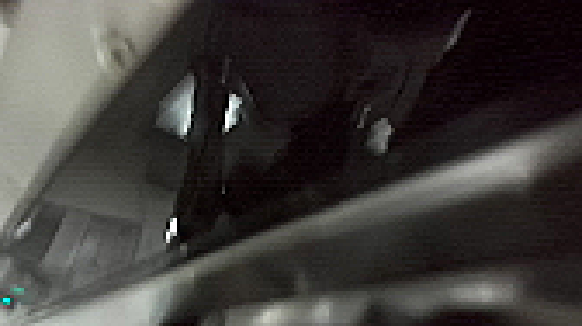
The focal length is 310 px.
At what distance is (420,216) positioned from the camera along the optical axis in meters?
0.064

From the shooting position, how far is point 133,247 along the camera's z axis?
0.485 feet

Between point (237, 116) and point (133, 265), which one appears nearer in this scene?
point (237, 116)

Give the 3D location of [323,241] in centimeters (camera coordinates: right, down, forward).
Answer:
(0.8, 2.0, 7.8)

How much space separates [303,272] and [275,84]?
5.3 centimetres

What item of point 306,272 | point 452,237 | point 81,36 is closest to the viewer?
point 452,237

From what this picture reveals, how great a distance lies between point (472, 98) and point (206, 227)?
0.291 feet

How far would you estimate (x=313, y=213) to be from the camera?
7.9 cm

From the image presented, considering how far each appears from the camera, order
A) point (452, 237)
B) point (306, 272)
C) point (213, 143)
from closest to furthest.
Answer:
point (452, 237) → point (306, 272) → point (213, 143)

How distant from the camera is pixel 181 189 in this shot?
0.119m

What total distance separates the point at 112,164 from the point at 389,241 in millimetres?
146

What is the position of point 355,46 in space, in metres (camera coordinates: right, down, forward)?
(0.016, -0.028, 0.076)

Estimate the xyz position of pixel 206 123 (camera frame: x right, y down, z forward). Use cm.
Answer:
(-2.8, -1.3, 10.6)

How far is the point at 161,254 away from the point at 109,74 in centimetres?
7.8

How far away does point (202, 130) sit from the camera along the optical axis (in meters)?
0.108

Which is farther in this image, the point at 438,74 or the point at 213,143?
the point at 213,143

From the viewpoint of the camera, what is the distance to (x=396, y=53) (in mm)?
70

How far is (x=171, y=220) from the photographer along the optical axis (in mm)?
121

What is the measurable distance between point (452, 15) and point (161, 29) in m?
0.085

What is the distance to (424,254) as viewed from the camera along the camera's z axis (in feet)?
0.227

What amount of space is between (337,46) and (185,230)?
8.2cm

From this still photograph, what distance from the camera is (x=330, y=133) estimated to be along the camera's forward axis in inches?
3.20
